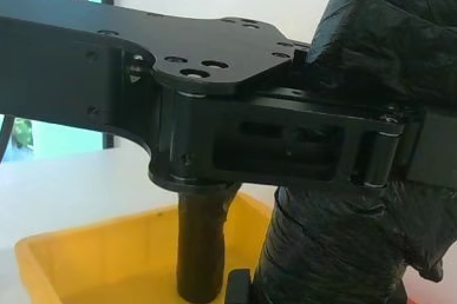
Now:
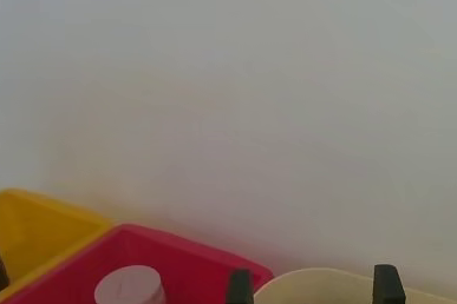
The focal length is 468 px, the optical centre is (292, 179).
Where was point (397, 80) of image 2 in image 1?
out of view
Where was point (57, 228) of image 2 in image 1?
hidden
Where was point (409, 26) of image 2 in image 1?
out of view
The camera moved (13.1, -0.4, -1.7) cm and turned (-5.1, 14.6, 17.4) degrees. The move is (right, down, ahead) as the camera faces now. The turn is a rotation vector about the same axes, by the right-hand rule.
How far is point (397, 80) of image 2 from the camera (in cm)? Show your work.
In image 1: out of view, so can't triangulate
Estimated depth ≈ 33.0 cm
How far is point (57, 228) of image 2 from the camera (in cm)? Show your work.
In image 1: hidden, so can't triangulate
Estimated depth ≈ 50.2 cm
